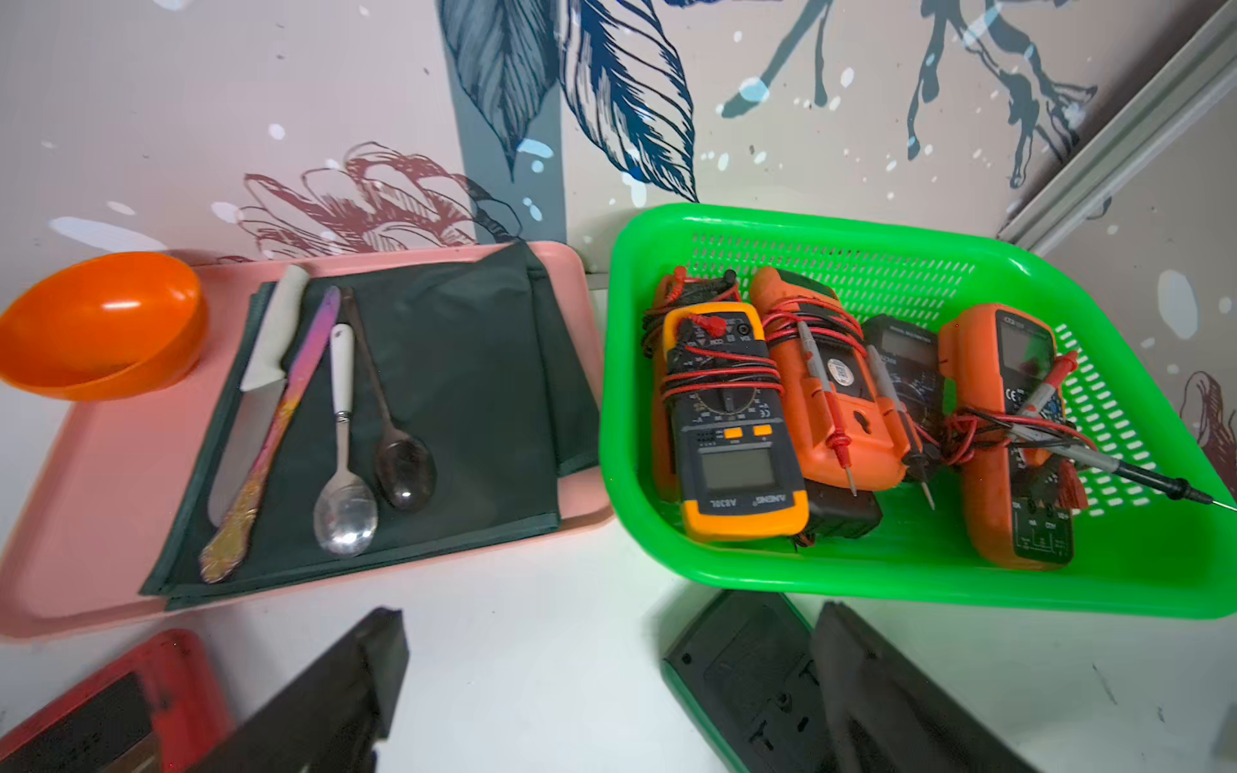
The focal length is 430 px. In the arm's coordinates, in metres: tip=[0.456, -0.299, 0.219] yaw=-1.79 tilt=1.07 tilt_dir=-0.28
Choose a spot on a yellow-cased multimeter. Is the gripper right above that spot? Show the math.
Yellow-cased multimeter: at (741, 478)
Where the gripper would land: (575, 669)
Error right in the picture ≈ 0.086 m
Error up in the picture ≈ 0.082 m
Picture right, in the arm's axes = (cos(yaw), sin(yaw)) = (cos(-1.79), sin(-1.79)) = (-0.217, -0.976)
Picture up, in the arm's axes = (-sin(yaw), cos(yaw)) = (0.976, -0.217)
Move = error right × picture right + error up × picture up = 0.086 × (-0.217, -0.976) + 0.082 × (0.976, -0.217) = (0.061, -0.102) m
New position = tip + move = (0.456, -0.299) + (0.061, -0.102) = (0.517, -0.401) m
Distance to move = √(0.061² + (-0.102)²) = 0.119 m
Lined up (within 0.02 m)? 0.119 ≥ 0.02, so no
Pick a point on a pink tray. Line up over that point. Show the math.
Pink tray: at (126, 511)
Where the gripper would land: (575, 669)
Error right in the picture ≈ -0.298 m
Error up in the picture ≈ 0.080 m
Picture right, in the arm's axes = (cos(yaw), sin(yaw)) = (cos(-1.79), sin(-1.79)) = (-0.217, -0.976)
Picture up, in the arm's axes = (-sin(yaw), cos(yaw)) = (0.976, -0.217)
Move = error right × picture right + error up × picture up = -0.298 × (-0.217, -0.976) + 0.080 × (0.976, -0.217) = (0.143, 0.273) m
New position = tip + move = (0.456, -0.299) + (0.143, 0.273) = (0.599, -0.026) m
Distance to move = √(0.143² + 0.273²) = 0.308 m
Already lined up (within 0.02 m)? 0.308 ≥ 0.02, so no
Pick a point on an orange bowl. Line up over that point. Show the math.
Orange bowl: at (105, 331)
Where the gripper would land: (575, 669)
Error right in the picture ≈ -0.352 m
Error up in the picture ≈ 0.192 m
Picture right, in the arm's axes = (cos(yaw), sin(yaw)) = (cos(-1.79), sin(-1.79)) = (-0.217, -0.976)
Picture up, in the arm's axes = (-sin(yaw), cos(yaw)) = (0.976, -0.217)
Move = error right × picture right + error up × picture up = -0.352 × (-0.217, -0.976) + 0.192 × (0.976, -0.217) = (0.264, 0.302) m
New position = tip + move = (0.456, -0.299) + (0.264, 0.302) = (0.720, 0.003) m
Distance to move = √(0.264² + 0.302²) = 0.401 m
Already lined up (within 0.02 m)? 0.401 ≥ 0.02, so no
